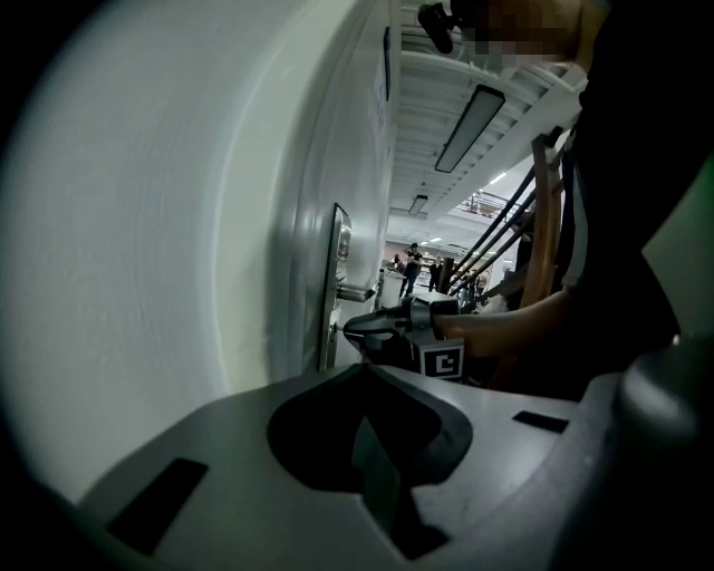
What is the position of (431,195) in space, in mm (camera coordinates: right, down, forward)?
(1459, -1787, 3071)

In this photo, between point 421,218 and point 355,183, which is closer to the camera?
point 355,183

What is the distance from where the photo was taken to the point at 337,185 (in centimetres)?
21.5

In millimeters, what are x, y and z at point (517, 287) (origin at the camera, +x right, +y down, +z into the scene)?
(1433, 38, 1206)

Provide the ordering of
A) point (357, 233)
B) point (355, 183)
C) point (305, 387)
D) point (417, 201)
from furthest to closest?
point (417, 201) → point (357, 233) → point (355, 183) → point (305, 387)

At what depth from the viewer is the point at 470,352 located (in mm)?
188

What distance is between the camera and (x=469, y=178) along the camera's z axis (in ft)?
6.608

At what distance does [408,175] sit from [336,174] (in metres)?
2.992

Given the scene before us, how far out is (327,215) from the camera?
0.201 metres

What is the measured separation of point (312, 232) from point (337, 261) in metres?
0.077

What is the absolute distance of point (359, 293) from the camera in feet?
0.851

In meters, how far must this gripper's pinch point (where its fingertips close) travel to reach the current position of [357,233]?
0.328

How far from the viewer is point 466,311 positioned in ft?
6.301

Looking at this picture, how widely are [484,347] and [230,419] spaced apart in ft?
0.838

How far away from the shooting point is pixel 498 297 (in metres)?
1.444

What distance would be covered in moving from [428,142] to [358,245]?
7.052ft

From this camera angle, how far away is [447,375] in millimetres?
173

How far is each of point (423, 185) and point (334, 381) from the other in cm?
345.9

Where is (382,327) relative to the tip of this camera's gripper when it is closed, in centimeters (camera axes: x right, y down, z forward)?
(2.7, 1.6, 14.7)

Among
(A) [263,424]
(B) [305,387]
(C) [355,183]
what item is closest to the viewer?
(A) [263,424]

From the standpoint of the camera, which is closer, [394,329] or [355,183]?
[394,329]

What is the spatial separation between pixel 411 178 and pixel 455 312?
10.169ft

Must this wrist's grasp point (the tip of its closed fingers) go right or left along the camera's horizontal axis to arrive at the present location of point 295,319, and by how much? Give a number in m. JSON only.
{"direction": "left", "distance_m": 0.069}

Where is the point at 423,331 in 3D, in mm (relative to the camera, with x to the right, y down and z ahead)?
(83, 64, 208)

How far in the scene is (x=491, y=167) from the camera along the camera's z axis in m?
1.493

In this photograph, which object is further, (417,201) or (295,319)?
(417,201)

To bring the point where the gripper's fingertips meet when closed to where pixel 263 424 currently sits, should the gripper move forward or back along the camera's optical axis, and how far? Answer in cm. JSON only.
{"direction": "back", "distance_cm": 6.7}
